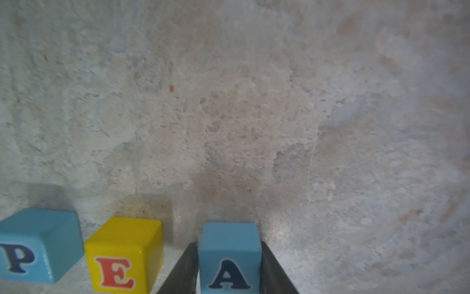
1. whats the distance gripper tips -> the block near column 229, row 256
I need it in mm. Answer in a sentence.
The separation between the fingertips and the block near column 229, row 256 measures 24 millimetres.
